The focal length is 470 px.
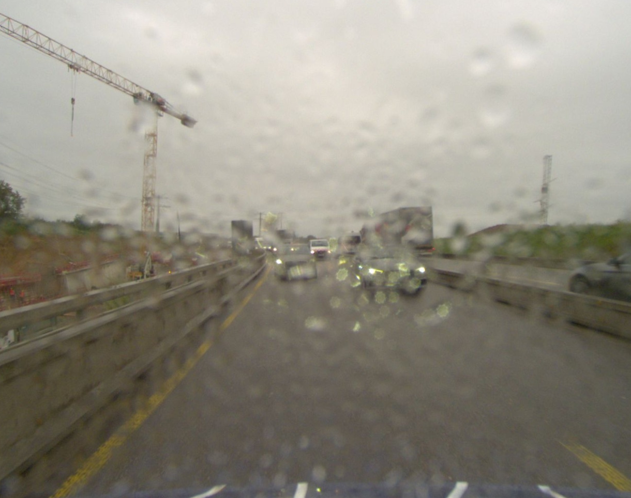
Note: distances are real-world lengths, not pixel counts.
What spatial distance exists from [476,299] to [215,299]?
22.2 feet

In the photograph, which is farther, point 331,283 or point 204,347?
point 331,283

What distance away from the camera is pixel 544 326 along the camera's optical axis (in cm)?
874

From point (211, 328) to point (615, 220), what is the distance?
126ft

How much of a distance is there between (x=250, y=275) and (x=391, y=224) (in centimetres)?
2287

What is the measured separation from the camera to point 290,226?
188 ft

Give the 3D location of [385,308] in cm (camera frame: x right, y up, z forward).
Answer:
(163, -142, 1127)

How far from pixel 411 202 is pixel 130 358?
102 ft

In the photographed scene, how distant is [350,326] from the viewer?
9160mm

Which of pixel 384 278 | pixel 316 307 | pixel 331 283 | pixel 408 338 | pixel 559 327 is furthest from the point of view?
pixel 331 283

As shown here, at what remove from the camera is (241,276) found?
49.8 feet

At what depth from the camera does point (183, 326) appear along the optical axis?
7.68 metres

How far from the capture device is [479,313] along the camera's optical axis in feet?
33.3

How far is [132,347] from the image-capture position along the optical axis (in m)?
5.39

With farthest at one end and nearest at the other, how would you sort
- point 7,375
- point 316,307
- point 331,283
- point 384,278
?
point 331,283 > point 384,278 > point 316,307 > point 7,375

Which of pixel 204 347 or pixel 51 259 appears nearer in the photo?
pixel 204 347

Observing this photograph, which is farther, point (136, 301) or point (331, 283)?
point (331, 283)

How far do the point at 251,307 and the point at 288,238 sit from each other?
142 feet

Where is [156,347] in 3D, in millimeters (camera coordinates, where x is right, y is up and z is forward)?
(-2163, -1329, 6303)

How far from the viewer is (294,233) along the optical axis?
5781cm

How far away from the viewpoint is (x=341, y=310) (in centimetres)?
1111

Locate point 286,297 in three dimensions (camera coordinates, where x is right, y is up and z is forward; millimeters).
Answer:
(-894, -1453, 14091)

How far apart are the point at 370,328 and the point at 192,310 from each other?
330 cm
